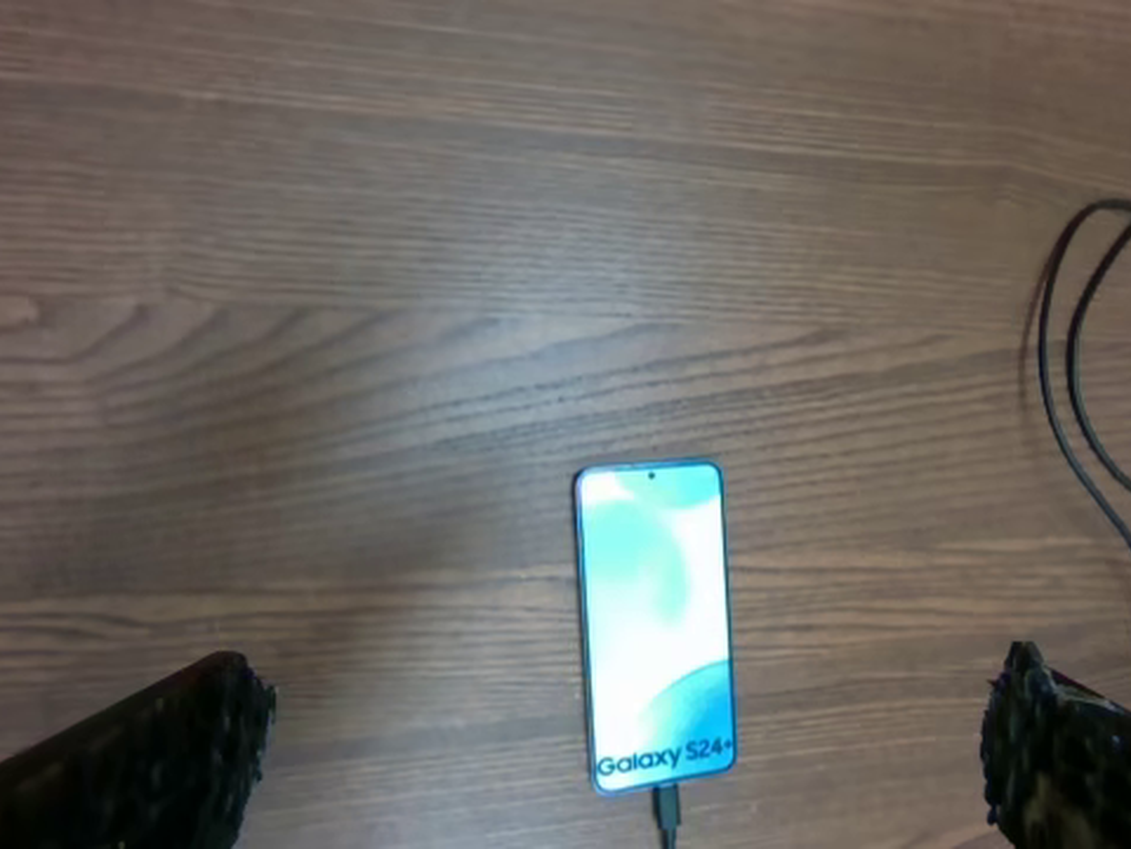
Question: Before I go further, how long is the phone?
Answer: 15.9 centimeters.

